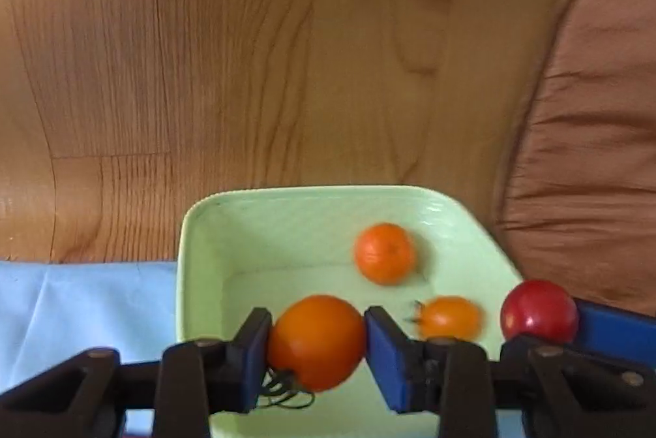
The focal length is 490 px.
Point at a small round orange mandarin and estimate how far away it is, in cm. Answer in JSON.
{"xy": [385, 252], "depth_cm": 26.6}
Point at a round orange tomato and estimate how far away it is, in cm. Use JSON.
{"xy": [316, 343], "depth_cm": 13.3}
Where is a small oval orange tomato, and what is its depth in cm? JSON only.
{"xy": [451, 317], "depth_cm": 22.8}
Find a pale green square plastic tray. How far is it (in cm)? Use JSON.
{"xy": [208, 241], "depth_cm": 26.1}
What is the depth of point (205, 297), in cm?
23.3
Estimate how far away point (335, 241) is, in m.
0.298
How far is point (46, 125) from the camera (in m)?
0.278
